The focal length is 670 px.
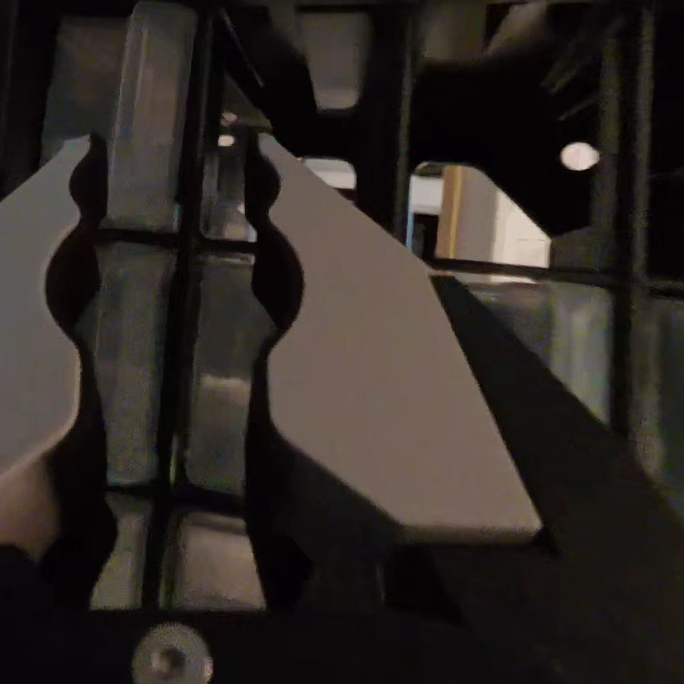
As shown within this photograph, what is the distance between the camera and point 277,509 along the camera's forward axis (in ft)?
0.267

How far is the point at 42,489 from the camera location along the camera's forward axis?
2.66 inches

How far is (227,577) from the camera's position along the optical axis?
16.1cm

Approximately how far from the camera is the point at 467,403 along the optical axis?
84 mm

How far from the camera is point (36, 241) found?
0.295ft

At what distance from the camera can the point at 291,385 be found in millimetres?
81

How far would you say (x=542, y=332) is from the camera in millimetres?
149
